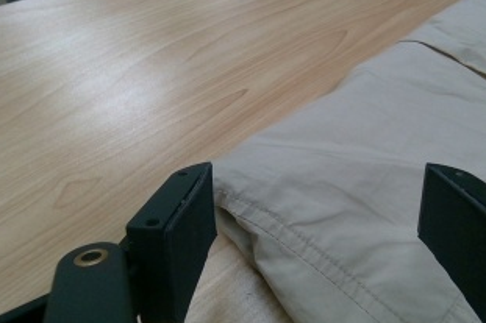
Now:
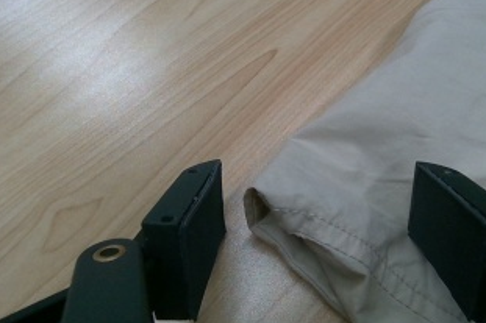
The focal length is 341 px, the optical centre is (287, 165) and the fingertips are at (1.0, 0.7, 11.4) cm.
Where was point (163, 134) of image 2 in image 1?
[152, 139]
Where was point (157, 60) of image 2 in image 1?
[158, 88]
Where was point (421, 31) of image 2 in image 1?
[350, 80]
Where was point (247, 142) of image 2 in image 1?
[211, 150]
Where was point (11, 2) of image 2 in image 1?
[59, 39]
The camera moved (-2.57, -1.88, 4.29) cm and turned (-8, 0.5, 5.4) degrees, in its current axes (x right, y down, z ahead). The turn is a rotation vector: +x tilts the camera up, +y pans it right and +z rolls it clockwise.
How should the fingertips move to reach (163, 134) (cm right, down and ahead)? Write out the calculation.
Match in image 1: (152, 139)
Lens distortion: small
Corrected for the turn = (152, 139) rotated by (8, -0.5, -5.4) degrees = (142, 104)
Shift in y = 104 - 134 = -30 px
Pixels from centre = 104 - 165 = -61 px
Depth = (focal length * move down - pixels from centre * move ahead) / shift = (341 * (-1.88) - (-61) * 4.29) / (-30) = (-641.08 - (-261.69)) / (-30) = -379.39 / (-30) = 12.6 cm
Right of the camera = (x - centre x) * depth / focal length = (163 - 287) * 12.6 / 341 = -4.6 cm
Down from the camera = (y - centre y) * depth / focal length = (134 - 165) * 12.6 / 341 = -1.1 cm
Offset = (right, down, depth) - fingertips = (-4.6, -1.1, 12.6) - (1.0, 0.7, 11.4) = (-5.6, -1.8, 1.2) cm
Between the fingers? no
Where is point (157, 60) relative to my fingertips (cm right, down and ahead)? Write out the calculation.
Match in image 1: (158, 88)
Lens distortion: small
Corrected for the turn = (158, 88) rotated by (8, -0.5, -5.4) degrees = (140, 49)
Shift in x = 140 - 157 = -17 px
Pixels from centre = 140 - 287 = -147 px
Depth = (focal length * move right - pixels from centre * move ahead) / shift = (341 * (-2.57) - (-147) * 4.29) / (-17) = (-876.37 - (-630.63)) / (-17) = -245.74 / (-17) = 14.5 cm
Right of the camera = (x - centre x) * depth / focal length = (157 - 287) * 14.5 / 341 = -5.5 cm
Down from the camera = (y - centre y) * depth / focal length = (60 - 165) * 14.5 / 341 = -4.5 cm
Offset = (right, down, depth) - fingertips = (-5.5, -4.5, 14.5) - (1.0, 0.7, 11.4) = (-6.5, -5.2, 3.1) cm
Between the fingers? no
